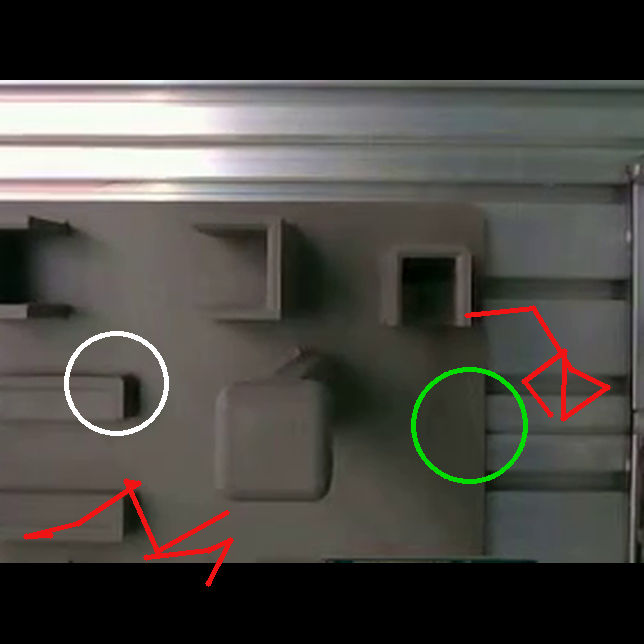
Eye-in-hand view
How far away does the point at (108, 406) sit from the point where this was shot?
14.3 inches.

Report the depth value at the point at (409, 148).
14.4 inches.

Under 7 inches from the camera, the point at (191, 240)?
No.

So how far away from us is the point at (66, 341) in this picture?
14.7 inches.

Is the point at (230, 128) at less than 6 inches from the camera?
No.

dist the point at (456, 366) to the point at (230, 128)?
5.4 inches.

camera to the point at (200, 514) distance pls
14.6 inches.

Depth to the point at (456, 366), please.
14.2 inches.

